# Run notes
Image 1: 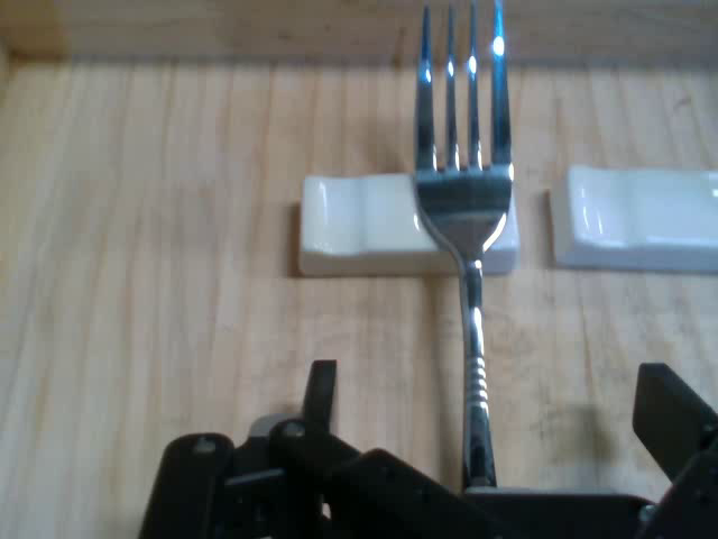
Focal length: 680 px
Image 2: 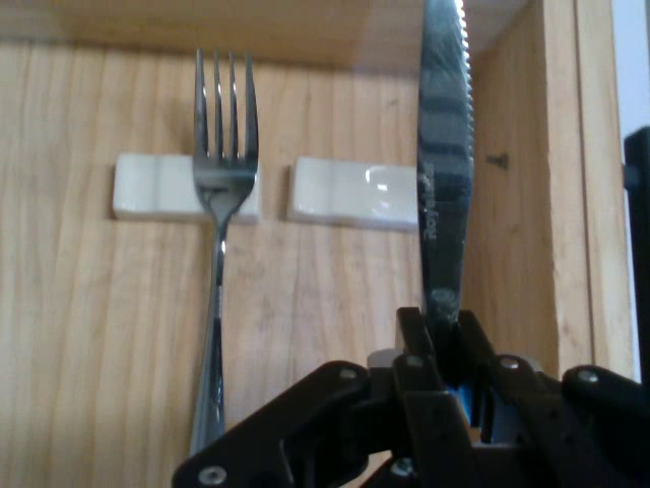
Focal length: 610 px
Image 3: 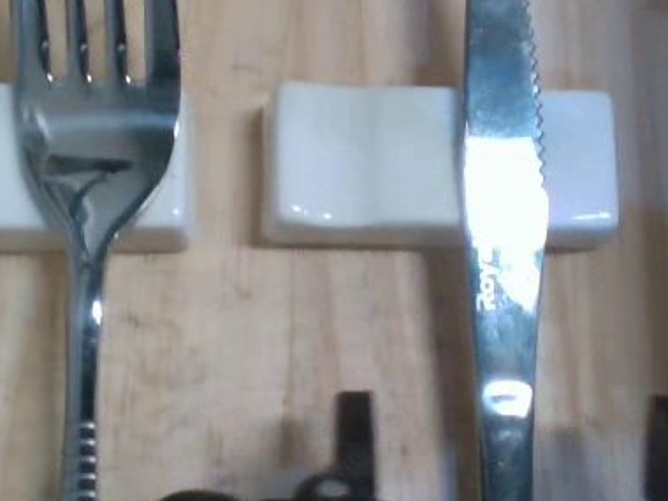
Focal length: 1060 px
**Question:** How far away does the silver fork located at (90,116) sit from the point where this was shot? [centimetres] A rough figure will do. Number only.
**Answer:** 21

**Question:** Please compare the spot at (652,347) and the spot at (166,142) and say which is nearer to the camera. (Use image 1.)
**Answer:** spot at (652,347)

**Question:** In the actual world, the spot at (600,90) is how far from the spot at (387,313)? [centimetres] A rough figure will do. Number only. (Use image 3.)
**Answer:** 7

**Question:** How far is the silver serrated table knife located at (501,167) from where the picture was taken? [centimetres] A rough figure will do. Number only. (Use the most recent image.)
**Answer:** 23

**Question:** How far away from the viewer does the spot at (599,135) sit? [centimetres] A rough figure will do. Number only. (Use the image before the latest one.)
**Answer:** 27

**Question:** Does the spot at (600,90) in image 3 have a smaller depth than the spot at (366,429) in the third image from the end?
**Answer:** no

